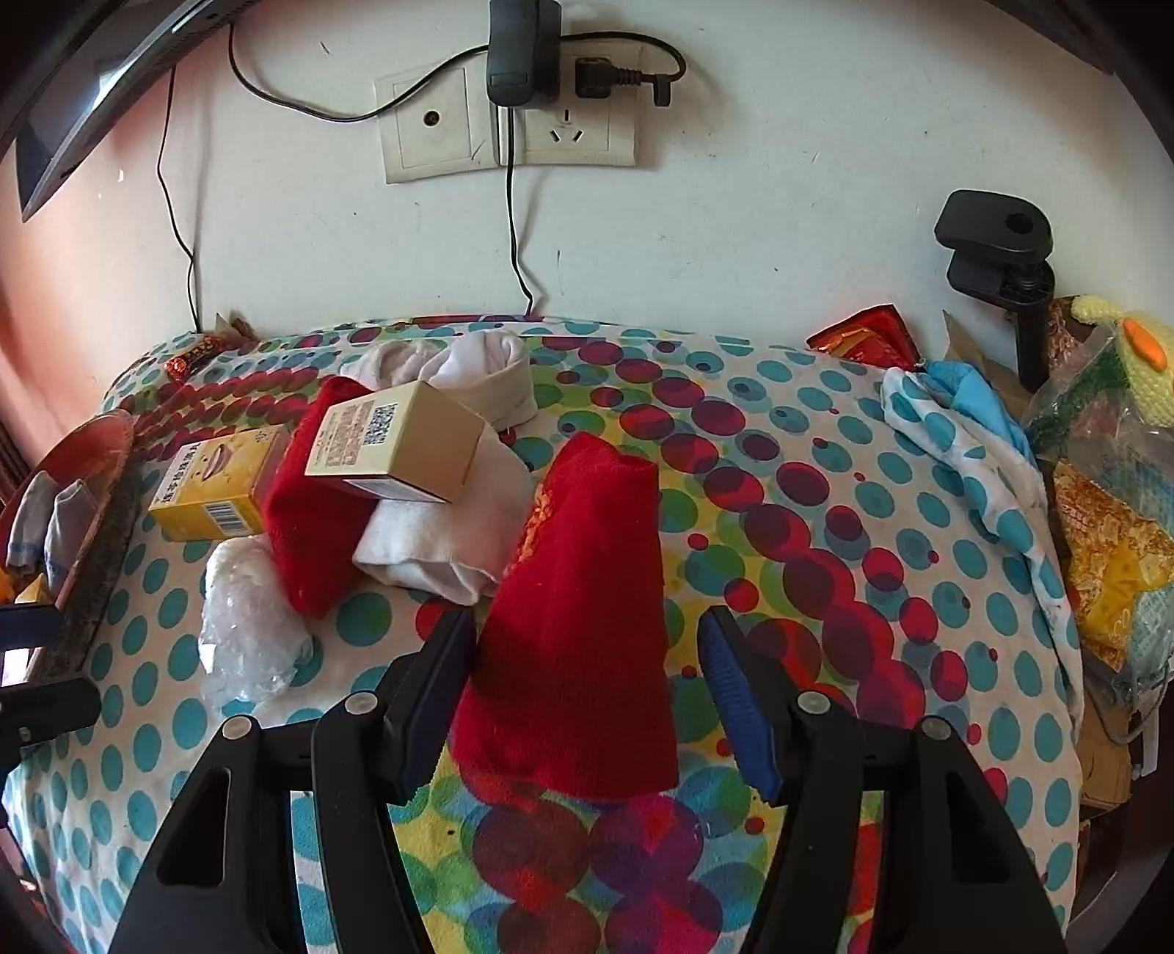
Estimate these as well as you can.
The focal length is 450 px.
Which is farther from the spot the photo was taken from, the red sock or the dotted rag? The dotted rag.
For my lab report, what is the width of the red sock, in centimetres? 4.7 centimeters.
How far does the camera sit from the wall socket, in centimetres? 19.9 centimeters.
